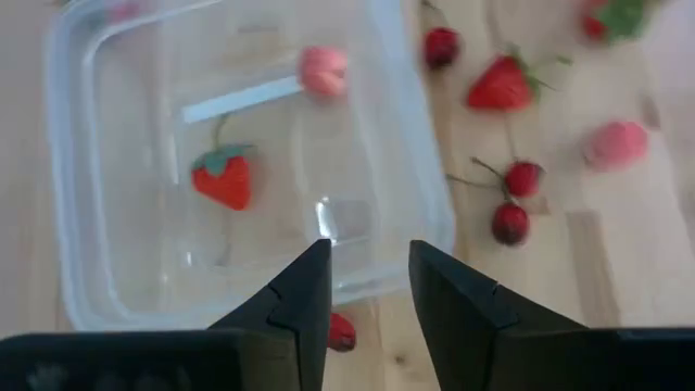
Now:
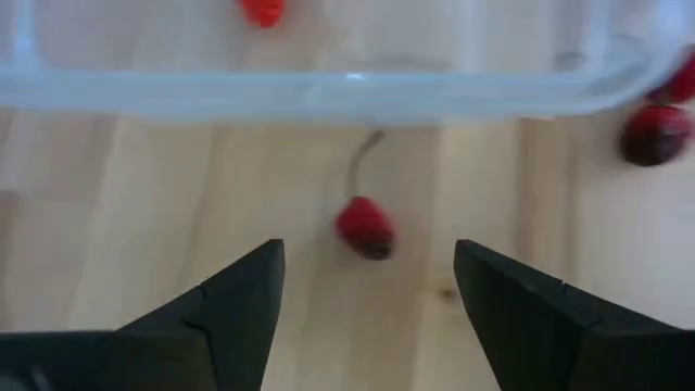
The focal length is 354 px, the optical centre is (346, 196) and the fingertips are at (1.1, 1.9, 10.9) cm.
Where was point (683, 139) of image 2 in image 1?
[523, 228]
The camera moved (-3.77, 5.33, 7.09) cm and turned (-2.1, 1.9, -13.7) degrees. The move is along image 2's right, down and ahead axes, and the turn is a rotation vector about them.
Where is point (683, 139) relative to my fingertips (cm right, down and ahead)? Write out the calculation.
Match in image 1: (523, 228)
Lens distortion: small
Corrected for the turn = (523, 228) rotated by (2.1, -1.9, 13.7) degrees = (497, 253)
Disparity in x = 497 - 683 = -186 px
Pixels from centre = 497 - 346 = 151 px
Depth = (focal length * move right - pixels from centre * move ahead) / disparity = (354 * (-3.77) - 151 * 7.09) / (-186) = (-1334.58 - 1070.59) / (-186) = -2405.17 / (-186) = 12.9 cm
Right of the camera = (x - centre x) * depth / focal length = (683 - 346) * 12.9 / 354 = 12.3 cm
Down from the camera = (y - centre y) * depth / focal length = (139 - 196) * 12.9 / 354 = -2.1 cm
From the fingertips = (right, down, depth) - fingertips = (12.3, -2.1, 12.9) - (1.1, 1.9, 10.9) = (11.2, -4.0, 2.0) cm
Between the fingers? no
